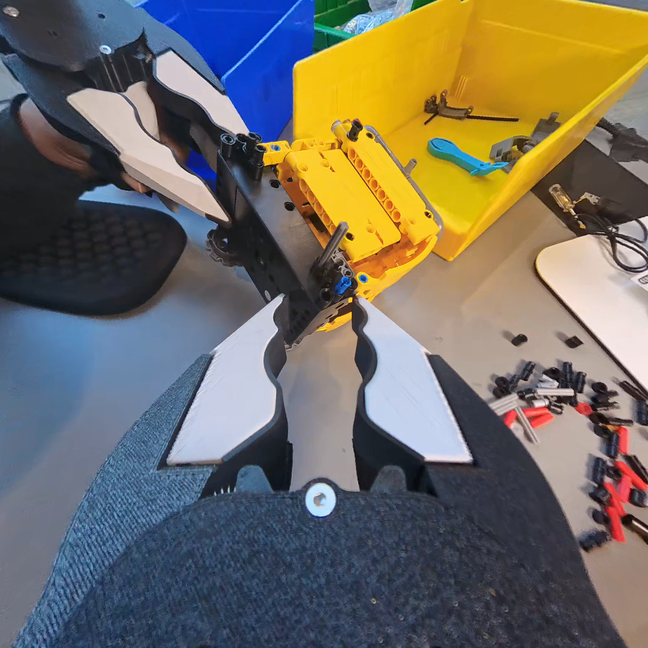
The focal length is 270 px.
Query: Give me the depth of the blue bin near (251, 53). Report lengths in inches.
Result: approximately 10.0 inches
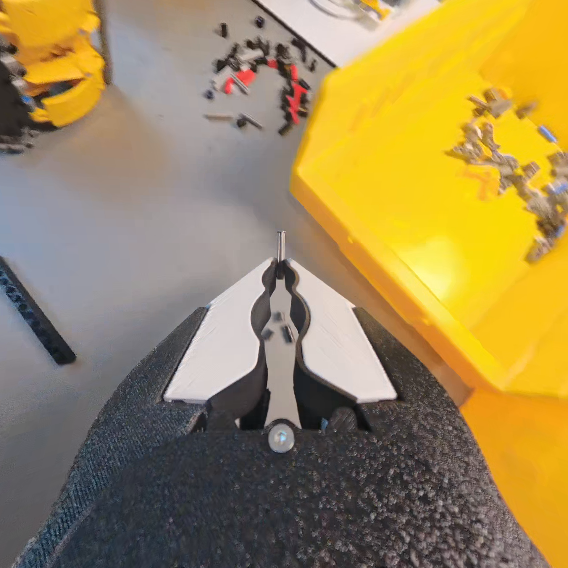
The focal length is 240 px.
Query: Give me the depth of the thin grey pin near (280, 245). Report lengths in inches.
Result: approximately 6.1 inches
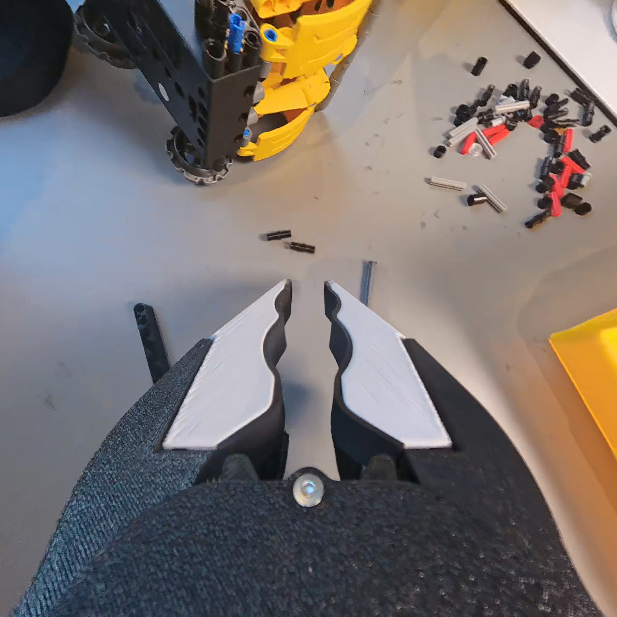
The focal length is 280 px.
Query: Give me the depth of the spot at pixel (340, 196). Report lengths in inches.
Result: approximately 7.4 inches
